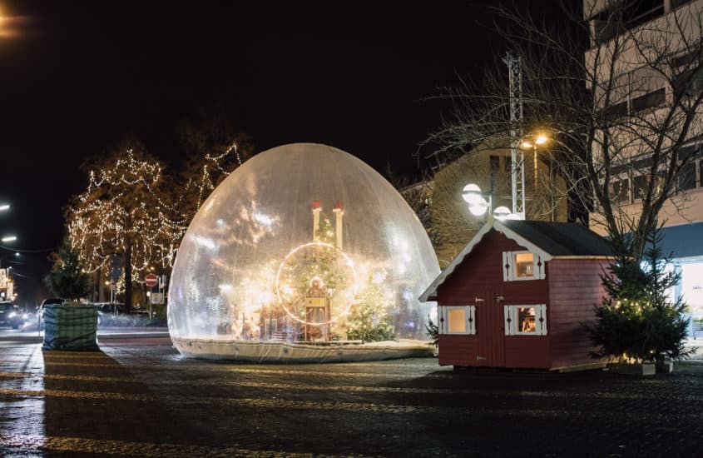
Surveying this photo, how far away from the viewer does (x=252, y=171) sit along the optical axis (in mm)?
23094

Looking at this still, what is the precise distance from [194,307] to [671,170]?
1253 cm

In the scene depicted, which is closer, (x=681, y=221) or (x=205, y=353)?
(x=205, y=353)

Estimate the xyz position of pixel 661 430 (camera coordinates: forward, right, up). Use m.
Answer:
(8.66, 3.38, -2.20)

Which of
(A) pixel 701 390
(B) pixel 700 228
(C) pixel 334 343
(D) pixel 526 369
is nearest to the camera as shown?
(A) pixel 701 390

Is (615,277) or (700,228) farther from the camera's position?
(700,228)

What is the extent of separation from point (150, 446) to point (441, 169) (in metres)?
35.3

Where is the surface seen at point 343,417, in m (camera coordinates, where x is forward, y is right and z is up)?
(9.80, -0.10, -2.32)

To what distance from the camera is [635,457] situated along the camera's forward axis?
7.18 m

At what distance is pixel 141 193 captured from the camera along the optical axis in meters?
43.5

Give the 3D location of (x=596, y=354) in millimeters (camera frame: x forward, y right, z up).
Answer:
(16719, 5143, -2633)

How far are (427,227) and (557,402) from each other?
111 feet

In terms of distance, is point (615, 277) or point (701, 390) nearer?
point (701, 390)

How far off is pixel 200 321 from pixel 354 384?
8.52 m

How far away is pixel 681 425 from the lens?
898 cm

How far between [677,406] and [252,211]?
44.2ft

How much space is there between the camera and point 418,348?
2066 centimetres

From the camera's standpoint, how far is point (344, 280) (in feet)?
68.8

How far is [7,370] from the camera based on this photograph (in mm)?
17828

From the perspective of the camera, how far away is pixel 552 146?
20719 millimetres

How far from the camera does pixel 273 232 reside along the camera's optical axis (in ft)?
69.8

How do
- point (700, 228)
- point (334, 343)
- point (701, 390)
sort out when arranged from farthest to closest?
1. point (700, 228)
2. point (334, 343)
3. point (701, 390)

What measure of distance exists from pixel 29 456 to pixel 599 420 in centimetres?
629
